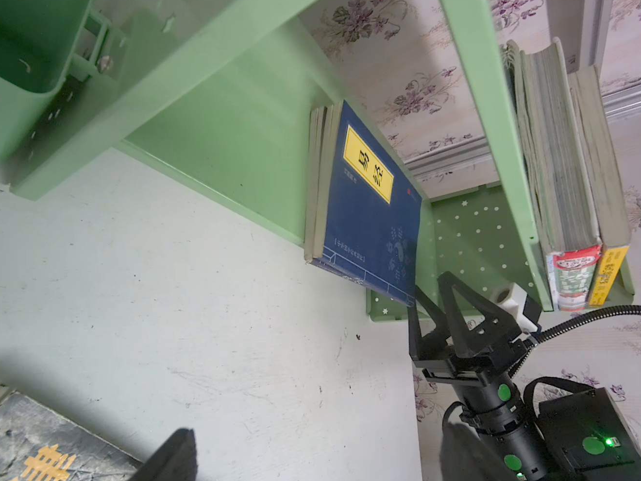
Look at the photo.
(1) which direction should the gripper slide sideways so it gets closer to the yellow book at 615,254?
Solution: right
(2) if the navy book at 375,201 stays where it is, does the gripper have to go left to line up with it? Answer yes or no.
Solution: No.
